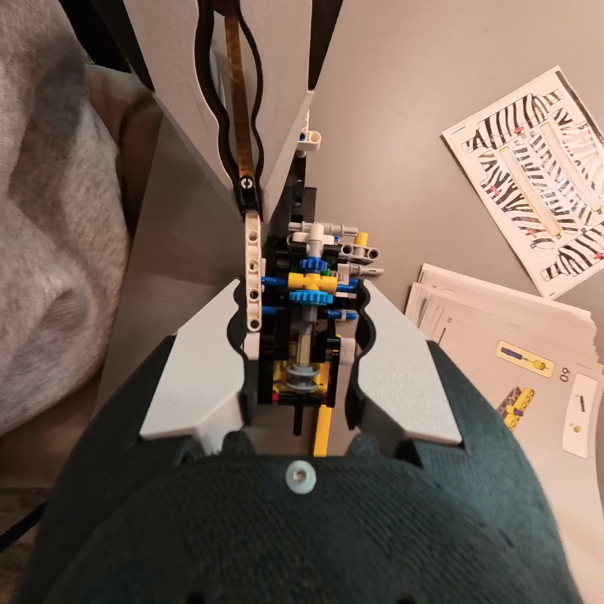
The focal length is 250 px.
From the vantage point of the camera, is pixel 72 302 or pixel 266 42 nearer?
pixel 266 42

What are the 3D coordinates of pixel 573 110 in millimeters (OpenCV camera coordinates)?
(203, -143, 189)

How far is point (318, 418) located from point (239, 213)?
13.7cm

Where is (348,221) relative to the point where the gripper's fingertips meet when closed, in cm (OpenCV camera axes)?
(3.3, -4.4, 3.1)

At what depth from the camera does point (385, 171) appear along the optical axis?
18.5cm

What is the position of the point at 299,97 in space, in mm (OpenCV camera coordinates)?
(-1, -82, 102)

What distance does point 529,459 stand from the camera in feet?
0.552

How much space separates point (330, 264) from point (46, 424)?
0.835 feet

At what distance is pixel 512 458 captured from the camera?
57 mm

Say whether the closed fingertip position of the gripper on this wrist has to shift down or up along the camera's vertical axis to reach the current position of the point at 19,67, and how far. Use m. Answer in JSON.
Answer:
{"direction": "up", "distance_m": 0.086}

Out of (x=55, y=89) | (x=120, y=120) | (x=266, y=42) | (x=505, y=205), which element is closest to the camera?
(x=266, y=42)

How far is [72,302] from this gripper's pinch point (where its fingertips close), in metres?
0.155

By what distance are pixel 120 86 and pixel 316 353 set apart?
0.965ft

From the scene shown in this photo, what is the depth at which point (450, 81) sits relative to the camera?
0.189 meters

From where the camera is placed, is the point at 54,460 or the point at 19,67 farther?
the point at 54,460

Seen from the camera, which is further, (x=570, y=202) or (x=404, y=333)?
(x=570, y=202)

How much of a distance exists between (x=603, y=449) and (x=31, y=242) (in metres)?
0.401

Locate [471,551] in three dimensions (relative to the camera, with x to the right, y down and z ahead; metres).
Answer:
(0.027, 0.040, 0.041)

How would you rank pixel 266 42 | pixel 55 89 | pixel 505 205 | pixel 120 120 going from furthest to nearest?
pixel 120 120 → pixel 505 205 → pixel 55 89 → pixel 266 42

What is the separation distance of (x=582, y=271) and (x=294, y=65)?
0.235 m

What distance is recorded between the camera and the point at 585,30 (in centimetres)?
19.2

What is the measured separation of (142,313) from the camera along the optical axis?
0.581 feet

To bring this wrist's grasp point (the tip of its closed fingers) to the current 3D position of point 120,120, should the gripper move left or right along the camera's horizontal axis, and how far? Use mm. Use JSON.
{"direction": "left", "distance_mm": 158}

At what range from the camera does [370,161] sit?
0.609 feet

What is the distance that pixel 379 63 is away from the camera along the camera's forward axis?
18.9 centimetres

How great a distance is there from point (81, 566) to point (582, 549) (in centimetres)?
26.3

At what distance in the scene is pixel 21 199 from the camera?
5.74 inches
